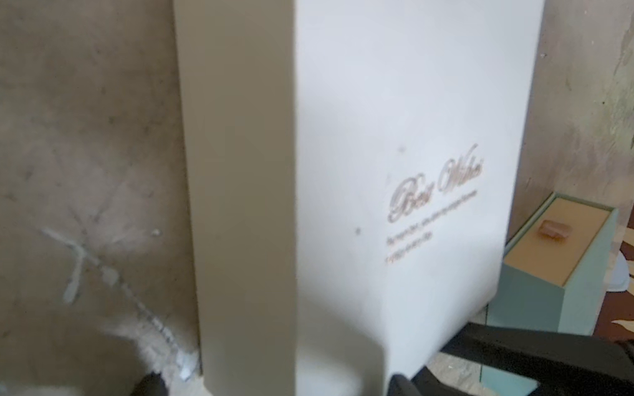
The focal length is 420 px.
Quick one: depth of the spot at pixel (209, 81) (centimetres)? 7 centimetres
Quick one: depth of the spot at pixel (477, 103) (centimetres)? 10 centimetres
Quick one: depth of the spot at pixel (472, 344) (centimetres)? 14 centimetres
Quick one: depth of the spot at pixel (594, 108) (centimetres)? 32 centimetres
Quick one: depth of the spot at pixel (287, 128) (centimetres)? 6 centimetres
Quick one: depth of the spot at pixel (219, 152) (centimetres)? 8 centimetres
